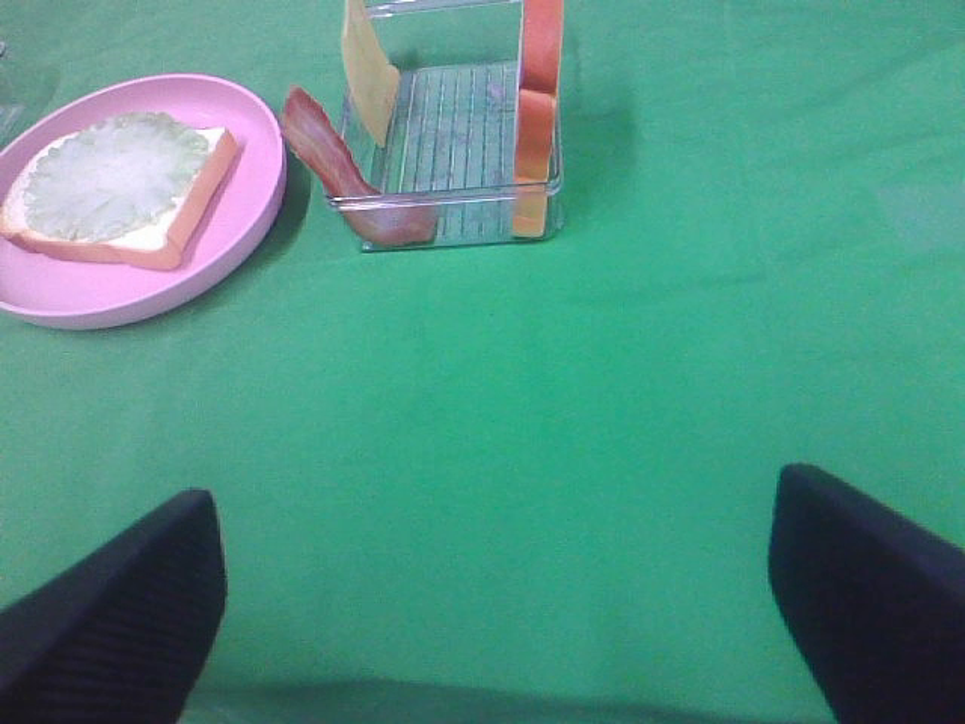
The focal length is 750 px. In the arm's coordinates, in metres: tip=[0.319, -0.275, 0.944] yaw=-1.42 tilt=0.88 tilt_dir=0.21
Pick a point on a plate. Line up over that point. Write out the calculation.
Plate: pixel (52, 293)
Where the gripper would land: (506, 672)
Gap right in the picture ≈ -0.260 m
Gap up in the picture ≈ 0.210 m
Picture right, in the arm's axes = (cos(yaw), sin(yaw)) = (cos(-1.42), sin(-1.42)) = (0.150, -0.989)
Picture up, in the arm's axes = (-sin(yaw), cos(yaw)) = (0.989, 0.150)
Move = gap right × picture right + gap up × picture up = -0.260 × (0.150, -0.989) + 0.210 × (0.989, 0.150) = (0.169, 0.289) m
Goal = tip + move = (0.319, -0.275) + (0.169, 0.289) = (0.488, 0.014) m
Length of the move = √(0.169² + 0.289²) = 0.335 m
Lined up before moving (within 0.02 m)? 0.335 ≥ 0.02, so no
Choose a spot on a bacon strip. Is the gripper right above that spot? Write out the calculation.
Bacon strip: pixel (309, 134)
Where the gripper would land: (506, 672)
Gap right in the picture ≈ -0.097 m
Gap up in the picture ≈ 0.256 m
Picture right, in the arm's axes = (cos(yaw), sin(yaw)) = (cos(-1.42), sin(-1.42)) = (0.150, -0.989)
Picture up, in the arm's axes = (-sin(yaw), cos(yaw)) = (0.989, 0.150)
Move = gap right × picture right + gap up × picture up = -0.097 × (0.150, -0.989) + 0.256 × (0.989, 0.150) = (0.239, 0.134) m
Goal = tip + move = (0.319, -0.275) + (0.239, 0.134) = (0.558, -0.141) m
Length of the move = √(0.239² + 0.134²) = 0.274 m
Lined up (within 0.02 m)? 0.274 ≥ 0.02, so no
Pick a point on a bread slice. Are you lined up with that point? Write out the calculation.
Bread slice: pixel (156, 245)
Where the gripper would land: (506, 672)
Gap right in the picture ≈ -0.195 m
Gap up in the picture ≈ 0.228 m
Picture right, in the arm's axes = (cos(yaw), sin(yaw)) = (cos(-1.42), sin(-1.42)) = (0.150, -0.989)
Picture up, in the arm's axes = (-sin(yaw), cos(yaw)) = (0.989, 0.150)
Move = gap right × picture right + gap up × picture up = -0.195 × (0.150, -0.989) + 0.228 × (0.989, 0.150) = (0.196, 0.227) m
Goal = tip + move = (0.319, -0.275) + (0.196, 0.227) = (0.515, -0.048) m
Length of the move = √(0.196² + 0.227²) = 0.300 m
Lined up (within 0.02 m)? 0.300 ≥ 0.02, so no
